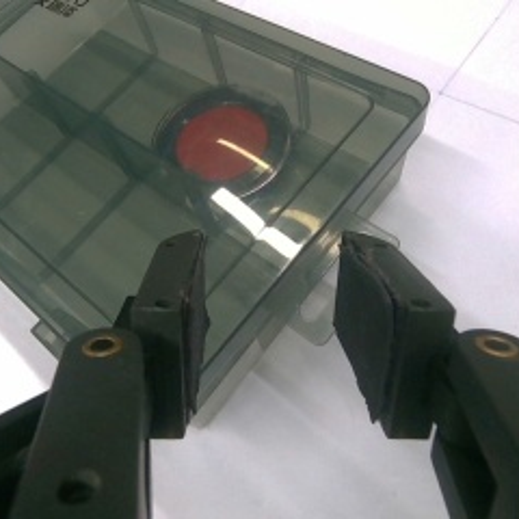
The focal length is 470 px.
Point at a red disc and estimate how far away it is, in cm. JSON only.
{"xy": [221, 141], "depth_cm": 20.1}
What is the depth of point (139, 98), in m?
0.24
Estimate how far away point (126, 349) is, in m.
0.07
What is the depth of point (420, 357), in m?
0.08
